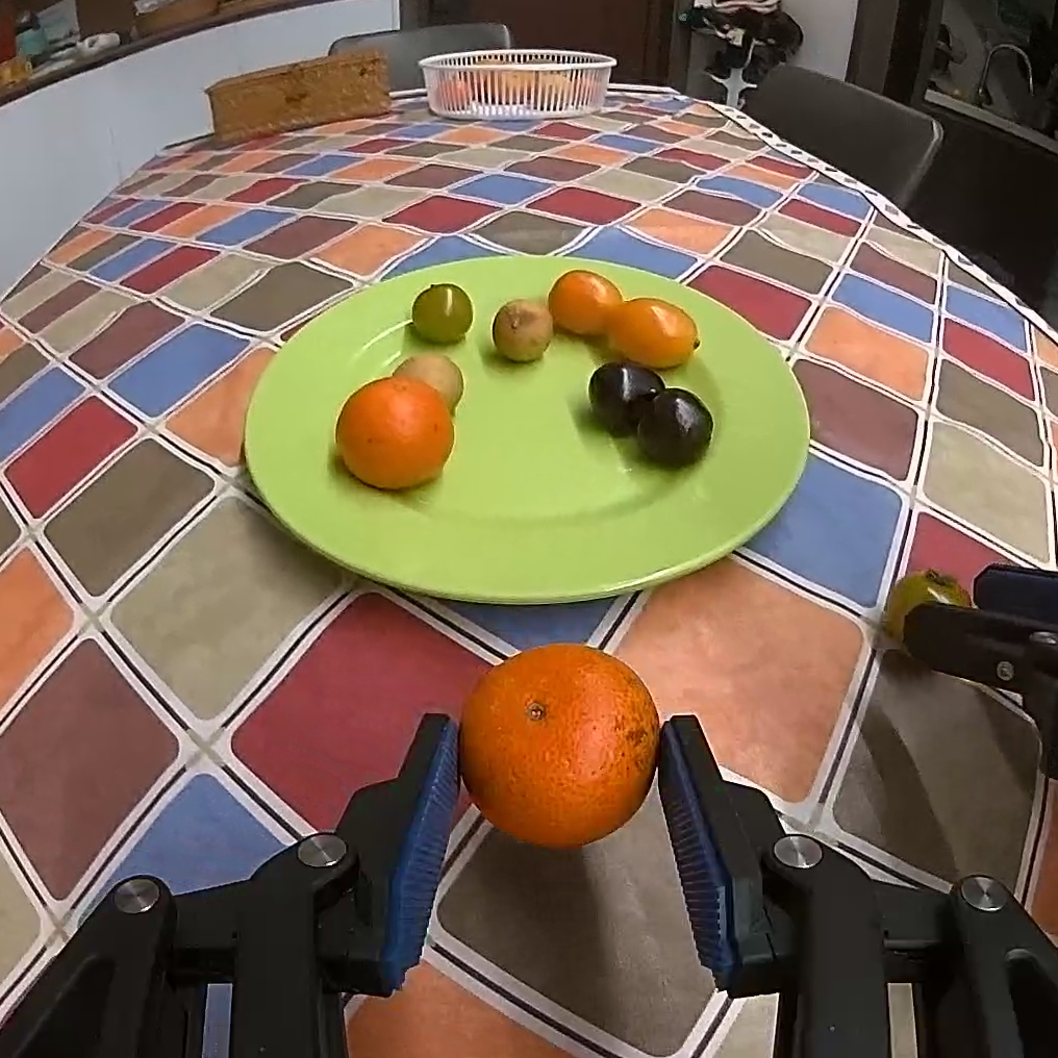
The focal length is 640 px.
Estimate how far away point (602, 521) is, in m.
0.206
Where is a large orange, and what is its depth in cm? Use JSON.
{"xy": [558, 745], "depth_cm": 10.7}
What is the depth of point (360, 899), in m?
0.070
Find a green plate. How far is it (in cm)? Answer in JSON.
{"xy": [535, 529], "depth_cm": 19.8}
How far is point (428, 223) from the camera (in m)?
0.392
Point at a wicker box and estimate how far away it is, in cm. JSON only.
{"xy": [301, 94], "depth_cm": 63.0}
